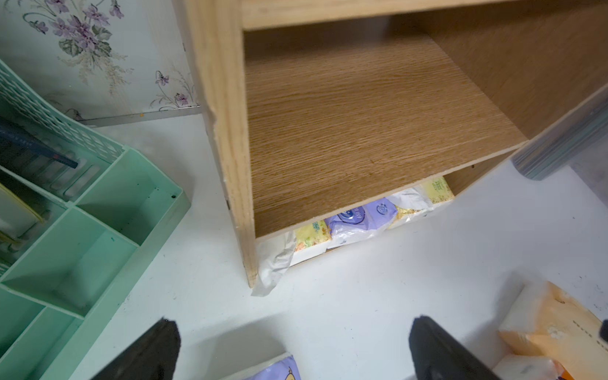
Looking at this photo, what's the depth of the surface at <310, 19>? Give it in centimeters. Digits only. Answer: 6.3
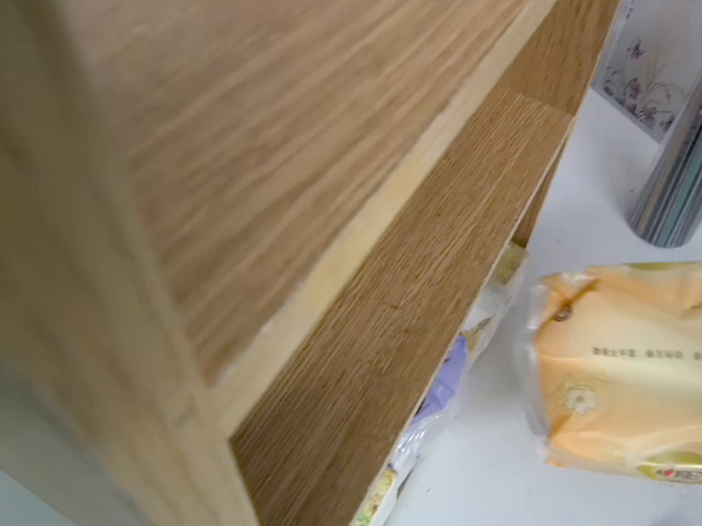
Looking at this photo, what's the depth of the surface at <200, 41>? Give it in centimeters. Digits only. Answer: 8.2
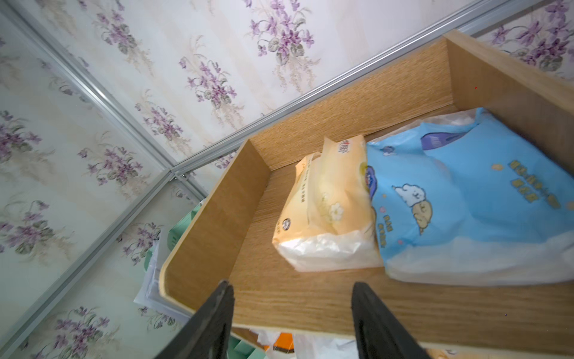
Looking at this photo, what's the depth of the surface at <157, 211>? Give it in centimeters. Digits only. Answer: 64.9
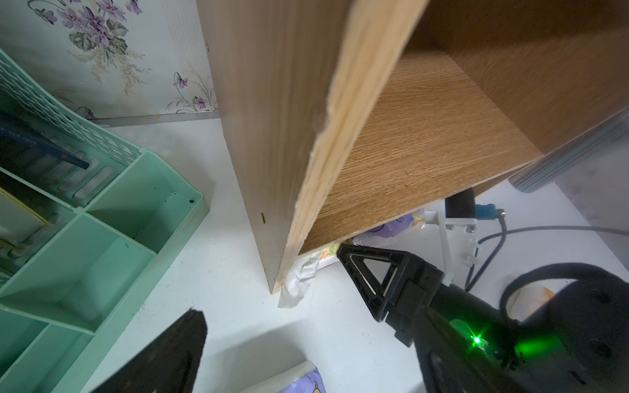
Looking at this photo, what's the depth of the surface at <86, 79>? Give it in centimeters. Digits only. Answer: 33.2
